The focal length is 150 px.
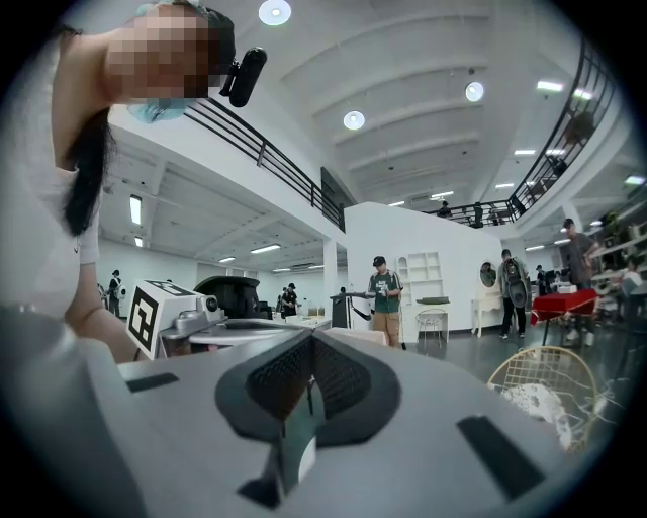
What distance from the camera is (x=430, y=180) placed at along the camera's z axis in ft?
12.09

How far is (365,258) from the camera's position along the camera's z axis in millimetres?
2867

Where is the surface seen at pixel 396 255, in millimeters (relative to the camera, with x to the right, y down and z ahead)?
(1486, -106, 2606)

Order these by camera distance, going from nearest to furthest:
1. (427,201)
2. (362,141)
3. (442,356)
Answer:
(442,356) < (362,141) < (427,201)

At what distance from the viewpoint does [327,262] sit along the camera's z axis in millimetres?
2768

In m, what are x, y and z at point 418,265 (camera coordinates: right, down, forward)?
(1.815, 0.078, 2.413)

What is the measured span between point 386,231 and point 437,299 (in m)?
1.52

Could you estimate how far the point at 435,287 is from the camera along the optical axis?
2233mm

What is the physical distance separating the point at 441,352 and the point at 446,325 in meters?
0.60

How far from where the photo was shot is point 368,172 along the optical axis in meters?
3.85

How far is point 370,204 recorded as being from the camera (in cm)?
295.8

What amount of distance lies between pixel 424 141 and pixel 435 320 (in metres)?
4.02

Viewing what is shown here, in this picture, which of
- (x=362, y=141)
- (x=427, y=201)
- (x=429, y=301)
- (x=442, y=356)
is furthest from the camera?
(x=427, y=201)

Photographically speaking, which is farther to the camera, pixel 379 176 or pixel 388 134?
pixel 379 176

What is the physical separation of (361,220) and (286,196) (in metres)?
1.74

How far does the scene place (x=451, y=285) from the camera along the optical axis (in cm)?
211.4

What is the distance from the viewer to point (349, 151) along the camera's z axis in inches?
130.51

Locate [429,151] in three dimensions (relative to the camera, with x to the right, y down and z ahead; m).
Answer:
(2.907, -2.832, 2.870)

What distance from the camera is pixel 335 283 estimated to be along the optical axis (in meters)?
2.68

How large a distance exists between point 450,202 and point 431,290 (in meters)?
3.77

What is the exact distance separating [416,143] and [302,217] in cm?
354.1

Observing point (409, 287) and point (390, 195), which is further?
point (390, 195)

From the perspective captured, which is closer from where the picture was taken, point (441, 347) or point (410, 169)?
point (441, 347)
